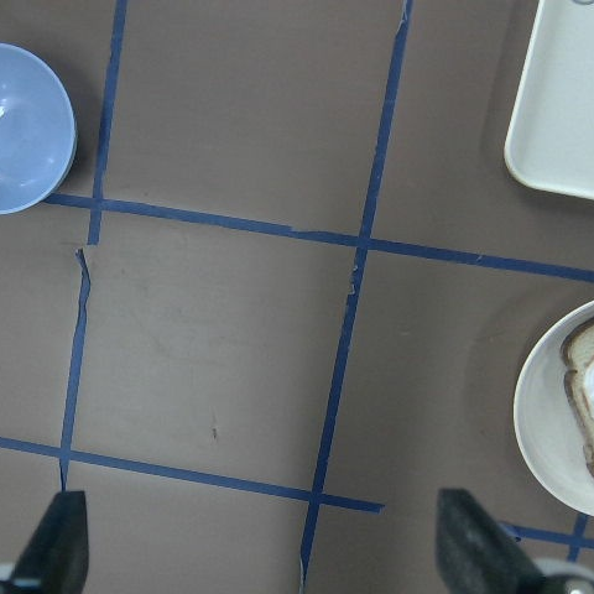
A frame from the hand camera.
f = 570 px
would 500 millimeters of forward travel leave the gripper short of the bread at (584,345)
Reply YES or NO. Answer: NO
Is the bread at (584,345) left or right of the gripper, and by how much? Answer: Looks like 306 millimeters right.
